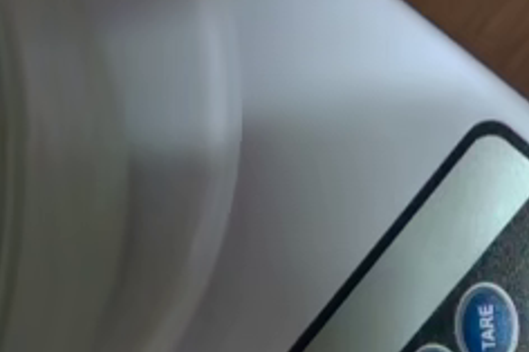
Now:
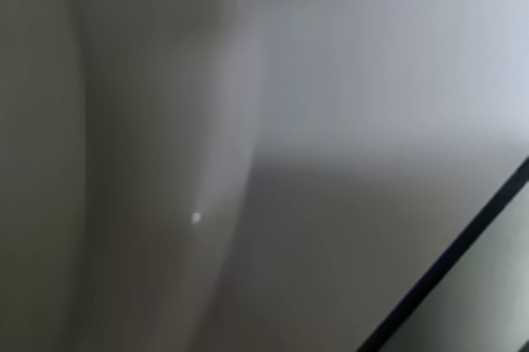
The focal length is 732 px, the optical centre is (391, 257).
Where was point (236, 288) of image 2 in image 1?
[224, 279]
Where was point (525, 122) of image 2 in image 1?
[424, 158]
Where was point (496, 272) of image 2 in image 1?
[407, 263]
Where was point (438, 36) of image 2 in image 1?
[362, 101]
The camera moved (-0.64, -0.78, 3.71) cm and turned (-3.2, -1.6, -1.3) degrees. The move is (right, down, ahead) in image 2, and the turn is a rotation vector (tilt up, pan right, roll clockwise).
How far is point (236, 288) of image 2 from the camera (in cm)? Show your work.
In image 1: (224, 279)
Lens distortion: small
Corrected for the turn = (224, 279) rotated by (3.2, 1.6, 1.3) degrees = (245, 235)
Parallax in y = 235 - 288 = -53 px
Pixels from centre = 235 - 257 = -22 px
Depth = (focal length · move down - pixels from centre · move ahead) / parallax = (732 · (-0.78) - (-22) · 3.71) / (-53) = (-570.96 - (-81.62)) / (-53) = -489.34 / (-53) = 9.2 cm
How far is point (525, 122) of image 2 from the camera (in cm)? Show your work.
In image 1: (424, 158)
Lens distortion: small
Corrected for the turn = (424, 158) rotated by (3.2, 1.6, 1.3) degrees = (448, 117)
Parallax in x = 448 - 525 = -77 px
Pixels from centre = 448 - 391 = 57 px
Depth = (focal length · move right - pixels from centre · move ahead) / parallax = (732 · (-0.64) - 57 · 3.71) / (-77) = (-468.48 - 211.47) / (-77) = -679.95 / (-77) = 8.8 cm
